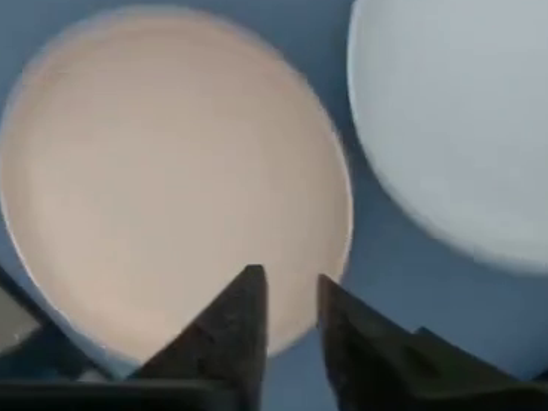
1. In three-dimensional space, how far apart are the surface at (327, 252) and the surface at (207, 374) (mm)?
approximately 204 mm
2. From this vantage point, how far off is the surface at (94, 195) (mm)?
approximately 289 mm
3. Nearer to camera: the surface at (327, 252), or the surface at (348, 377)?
the surface at (348, 377)
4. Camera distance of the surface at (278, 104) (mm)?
approximately 247 mm
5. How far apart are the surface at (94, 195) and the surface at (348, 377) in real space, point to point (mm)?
approximately 241 mm
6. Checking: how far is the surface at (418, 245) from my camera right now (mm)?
approximately 266 mm
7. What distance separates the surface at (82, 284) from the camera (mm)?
approximately 295 mm
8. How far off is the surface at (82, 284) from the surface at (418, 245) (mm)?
approximately 201 mm
